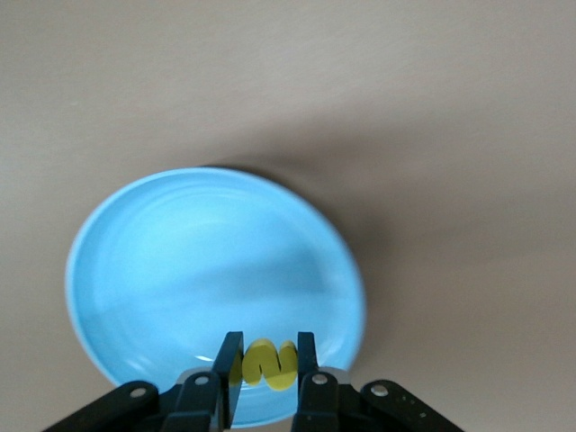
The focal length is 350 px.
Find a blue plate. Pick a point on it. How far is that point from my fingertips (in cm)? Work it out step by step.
Where the fingertips would meet: at (268, 351), depth: about 16.4 cm
Blue plate: at (193, 256), depth: about 24.5 cm
Forward = object depth - fingertip depth = 24.5 - 16.4 = 8.1 cm
Right of the fingertips: about -5.8 cm
Down from the fingertips: about -3.7 cm
Distance = sqrt(forward^2 + right^2 + down^2) = sqrt(8.1^2 + (-5.8)^2 + (-3.7)^2) = 10.6 cm
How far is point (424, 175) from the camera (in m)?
0.227
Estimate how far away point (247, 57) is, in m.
0.210
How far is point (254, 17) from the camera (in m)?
0.203
